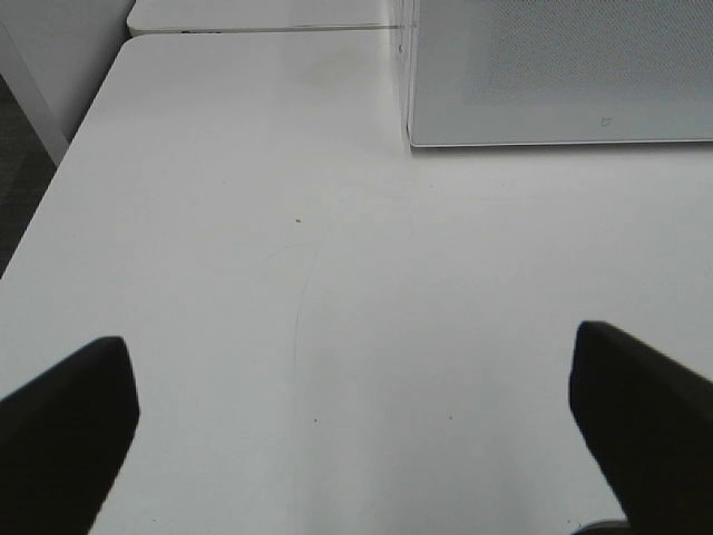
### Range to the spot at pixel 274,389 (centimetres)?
39.2 cm.

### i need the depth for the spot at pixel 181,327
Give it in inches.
16.8 in.

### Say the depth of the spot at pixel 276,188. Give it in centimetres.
52.4 cm.

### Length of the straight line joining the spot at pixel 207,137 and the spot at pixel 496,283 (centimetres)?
33.2 cm.

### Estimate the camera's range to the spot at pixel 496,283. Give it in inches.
17.5 in.

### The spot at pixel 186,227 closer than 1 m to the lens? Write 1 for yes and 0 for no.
1

